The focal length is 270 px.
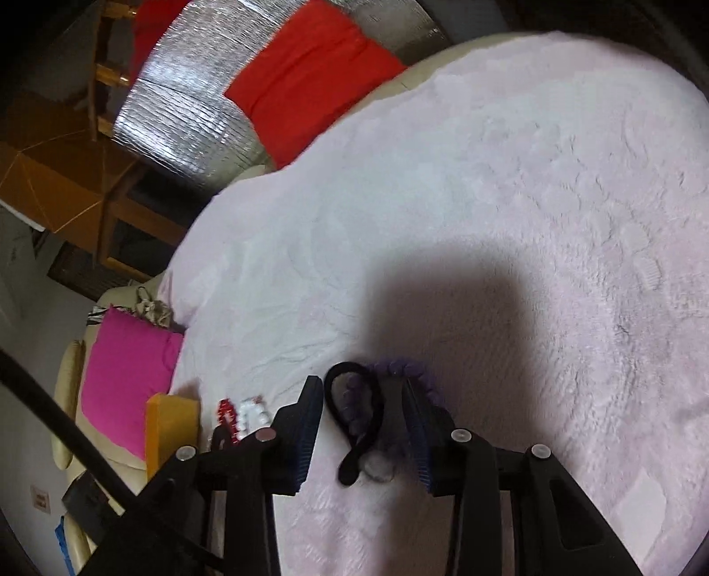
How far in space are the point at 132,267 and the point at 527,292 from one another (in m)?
1.334

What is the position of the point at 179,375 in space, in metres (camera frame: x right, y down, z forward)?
(-0.372, 0.129, 0.467)

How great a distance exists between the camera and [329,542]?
0.126 m

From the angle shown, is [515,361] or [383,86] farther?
[383,86]

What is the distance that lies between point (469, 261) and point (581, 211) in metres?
0.073

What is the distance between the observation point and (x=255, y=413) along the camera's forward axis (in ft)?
0.715

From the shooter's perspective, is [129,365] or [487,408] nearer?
[487,408]

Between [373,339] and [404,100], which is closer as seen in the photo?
[373,339]

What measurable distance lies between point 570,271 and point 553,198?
45 millimetres

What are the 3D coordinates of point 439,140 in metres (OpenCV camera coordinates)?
(0.067, -0.142, 0.186)

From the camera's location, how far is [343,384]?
16.0 cm

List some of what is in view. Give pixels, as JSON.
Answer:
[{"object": "purple bead bracelet", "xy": [412, 371]}, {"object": "black loop band", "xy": [355, 421]}]

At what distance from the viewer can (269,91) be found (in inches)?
19.84

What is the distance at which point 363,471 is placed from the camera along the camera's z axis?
132 millimetres

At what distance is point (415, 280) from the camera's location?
156mm

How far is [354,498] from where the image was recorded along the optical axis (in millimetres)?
129

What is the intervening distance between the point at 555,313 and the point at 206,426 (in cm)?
39.2

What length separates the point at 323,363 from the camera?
182mm
